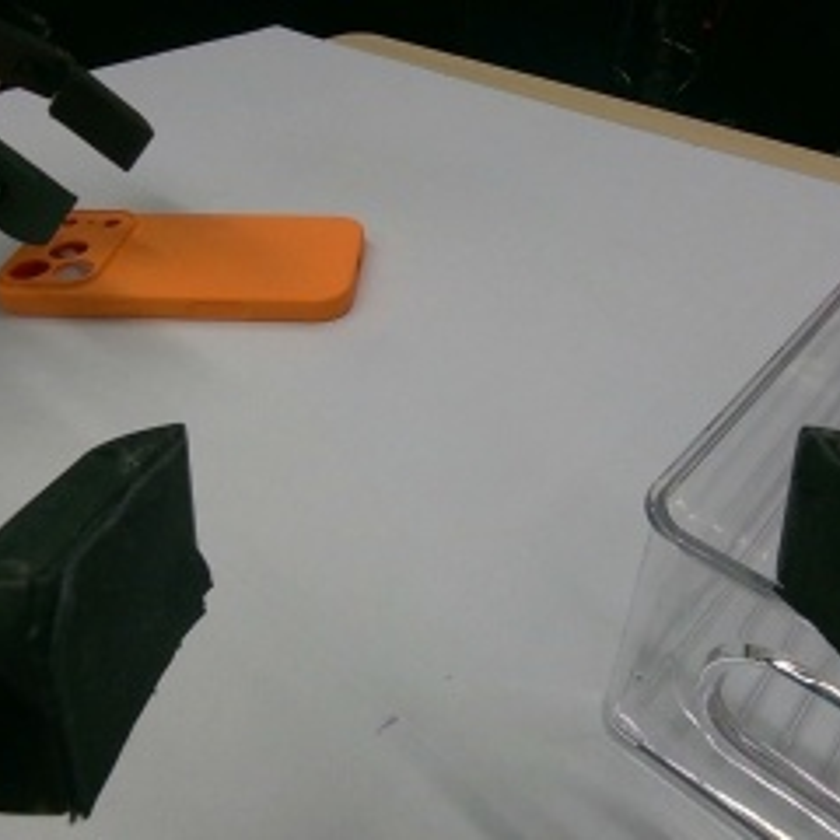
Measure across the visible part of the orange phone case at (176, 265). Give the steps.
Actual span ≈ 15.3 cm
Opposite edges: (9, 262), (359, 269)
Apparent span = √((359 − 9)² + (269 − 262)²) = 350 px
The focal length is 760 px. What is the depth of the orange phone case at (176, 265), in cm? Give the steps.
Depth = focal length × actual span / apparent span = 760 × 15.3 / 350 = 33.2 cm
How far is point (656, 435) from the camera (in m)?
0.259
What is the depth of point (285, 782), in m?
0.172
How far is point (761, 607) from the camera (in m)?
0.129
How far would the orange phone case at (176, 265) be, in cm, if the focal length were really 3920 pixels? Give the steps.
Depth = focal length × actual span / apparent span = 3920 × 15.3 / 350 = 171.4 cm
